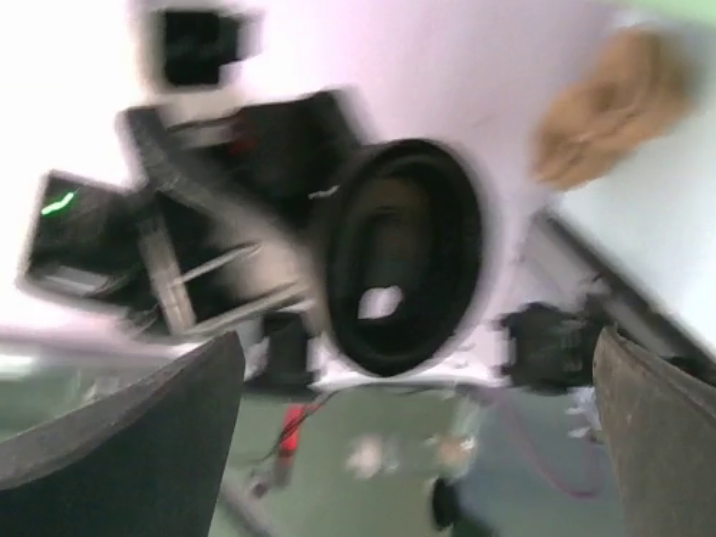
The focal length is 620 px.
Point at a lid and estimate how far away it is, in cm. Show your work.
Position in the image: (399, 239)
Opposite edges: (393, 143), (405, 372)
Apparent size = sqrt((405 - 393)^2 + (372 - 143)^2) = 229 px
Physical size ≈ 8.8 cm
Distance from the camera = focal length * physical size / apparent size = 620 * 8.8 / 229 = 23.8 cm
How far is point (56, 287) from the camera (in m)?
0.325
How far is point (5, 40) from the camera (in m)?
0.668
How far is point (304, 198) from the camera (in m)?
0.305
